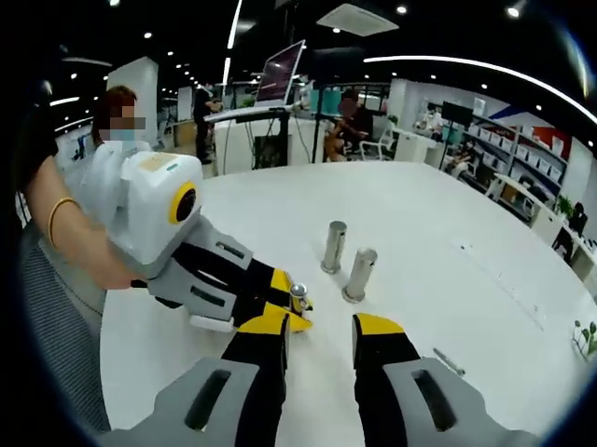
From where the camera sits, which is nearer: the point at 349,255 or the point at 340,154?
the point at 349,255

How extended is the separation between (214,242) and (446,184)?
785 millimetres

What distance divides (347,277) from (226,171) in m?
1.99

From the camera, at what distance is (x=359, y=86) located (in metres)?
4.62

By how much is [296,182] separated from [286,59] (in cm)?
46.1

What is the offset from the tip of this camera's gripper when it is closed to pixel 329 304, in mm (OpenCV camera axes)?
(16, 20, 74)

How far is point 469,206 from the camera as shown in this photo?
1.580 feet

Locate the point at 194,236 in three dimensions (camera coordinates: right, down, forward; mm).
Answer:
(-94, 7, 139)

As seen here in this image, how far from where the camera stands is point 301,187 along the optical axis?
44.2cm

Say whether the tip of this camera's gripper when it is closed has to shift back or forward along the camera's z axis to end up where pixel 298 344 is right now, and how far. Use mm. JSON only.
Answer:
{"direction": "forward", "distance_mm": 33}

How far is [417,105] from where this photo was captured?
4.25 m

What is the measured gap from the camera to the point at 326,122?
193.2cm

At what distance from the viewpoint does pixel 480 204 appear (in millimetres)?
522

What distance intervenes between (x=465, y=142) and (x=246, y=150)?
15.222ft

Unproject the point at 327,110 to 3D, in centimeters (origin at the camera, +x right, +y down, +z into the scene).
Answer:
(14.9, -105.2, 154.7)

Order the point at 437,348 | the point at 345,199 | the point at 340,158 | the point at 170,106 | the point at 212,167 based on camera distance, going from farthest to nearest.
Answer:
the point at 170,106 → the point at 212,167 → the point at 340,158 → the point at 345,199 → the point at 437,348

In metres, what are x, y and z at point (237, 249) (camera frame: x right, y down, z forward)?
(-0.062, 0.018, 0.158)

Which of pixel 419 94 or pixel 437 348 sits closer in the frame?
pixel 437 348

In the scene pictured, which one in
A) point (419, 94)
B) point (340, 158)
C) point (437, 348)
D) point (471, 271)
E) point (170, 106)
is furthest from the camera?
point (419, 94)

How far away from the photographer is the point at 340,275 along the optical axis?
0.23m

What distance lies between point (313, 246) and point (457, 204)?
487 millimetres

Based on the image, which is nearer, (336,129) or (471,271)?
(471,271)

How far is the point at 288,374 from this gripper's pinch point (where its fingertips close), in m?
0.07

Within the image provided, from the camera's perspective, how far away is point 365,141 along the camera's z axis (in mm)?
2036

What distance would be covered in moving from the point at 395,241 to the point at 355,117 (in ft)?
6.71

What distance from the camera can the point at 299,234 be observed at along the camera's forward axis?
298mm

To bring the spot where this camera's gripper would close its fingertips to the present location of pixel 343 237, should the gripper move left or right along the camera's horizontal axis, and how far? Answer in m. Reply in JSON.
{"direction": "right", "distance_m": 0.031}
